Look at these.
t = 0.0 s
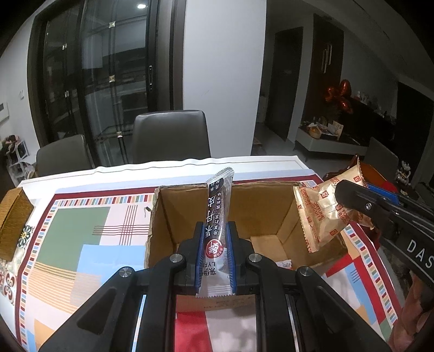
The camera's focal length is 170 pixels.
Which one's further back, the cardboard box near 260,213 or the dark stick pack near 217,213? cardboard box
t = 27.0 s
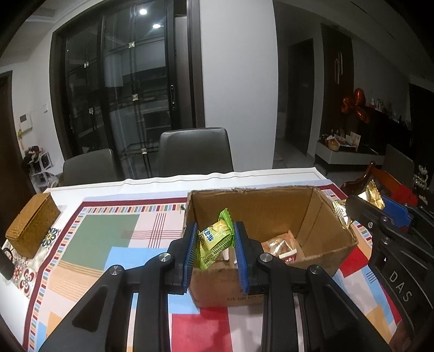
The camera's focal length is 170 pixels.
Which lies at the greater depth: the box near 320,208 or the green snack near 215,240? box
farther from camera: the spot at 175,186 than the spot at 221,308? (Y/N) Y
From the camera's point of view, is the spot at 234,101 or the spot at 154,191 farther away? spot at 234,101
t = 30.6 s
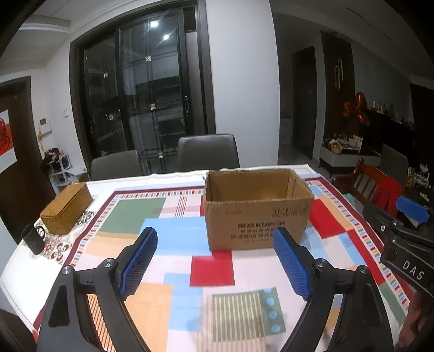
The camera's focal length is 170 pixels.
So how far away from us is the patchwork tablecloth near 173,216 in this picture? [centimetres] 51.6
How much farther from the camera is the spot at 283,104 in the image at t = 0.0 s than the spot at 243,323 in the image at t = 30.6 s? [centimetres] 232.3
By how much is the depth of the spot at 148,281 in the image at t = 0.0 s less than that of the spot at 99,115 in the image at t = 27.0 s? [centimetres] 114.8
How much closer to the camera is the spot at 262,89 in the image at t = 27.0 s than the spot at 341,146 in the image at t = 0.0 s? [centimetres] 87.9
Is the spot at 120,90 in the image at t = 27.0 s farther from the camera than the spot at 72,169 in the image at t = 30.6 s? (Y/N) N
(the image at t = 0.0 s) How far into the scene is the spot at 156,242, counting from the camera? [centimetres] 17.8
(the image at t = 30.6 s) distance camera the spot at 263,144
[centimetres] 148.7
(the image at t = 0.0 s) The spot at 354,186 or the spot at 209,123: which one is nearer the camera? spot at 354,186
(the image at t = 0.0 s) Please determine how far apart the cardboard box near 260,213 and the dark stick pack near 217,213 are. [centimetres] 18.3
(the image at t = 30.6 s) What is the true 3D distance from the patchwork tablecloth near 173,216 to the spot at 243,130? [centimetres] 114.3
